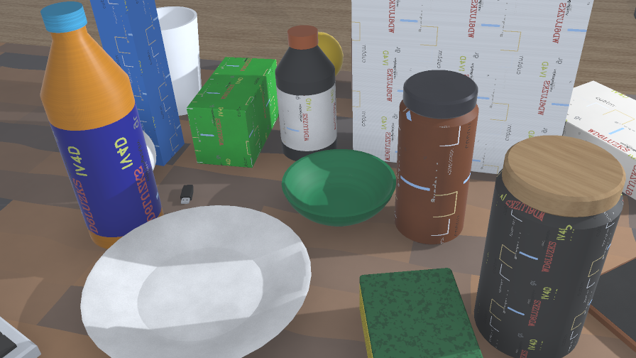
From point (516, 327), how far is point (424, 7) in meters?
0.28

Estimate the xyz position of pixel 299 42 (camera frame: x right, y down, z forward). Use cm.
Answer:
(-1.8, -13.2, 57.3)

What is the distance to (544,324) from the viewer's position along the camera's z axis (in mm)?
391

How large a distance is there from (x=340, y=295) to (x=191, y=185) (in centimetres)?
21.1

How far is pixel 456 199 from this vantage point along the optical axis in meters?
0.49

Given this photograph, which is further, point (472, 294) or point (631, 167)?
point (631, 167)

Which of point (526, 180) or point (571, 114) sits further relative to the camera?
point (571, 114)

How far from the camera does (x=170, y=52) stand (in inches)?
26.55

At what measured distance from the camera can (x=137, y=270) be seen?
50.3cm

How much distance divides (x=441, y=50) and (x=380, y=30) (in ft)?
0.19

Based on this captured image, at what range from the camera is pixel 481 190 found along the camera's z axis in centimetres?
58.5

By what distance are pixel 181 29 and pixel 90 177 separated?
0.803 feet

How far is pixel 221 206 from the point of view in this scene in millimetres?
549

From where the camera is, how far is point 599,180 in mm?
346

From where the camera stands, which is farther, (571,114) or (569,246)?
(571,114)

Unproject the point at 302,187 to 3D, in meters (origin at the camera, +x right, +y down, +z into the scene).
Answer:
(-0.016, 0.009, 0.580)

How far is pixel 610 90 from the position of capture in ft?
2.15
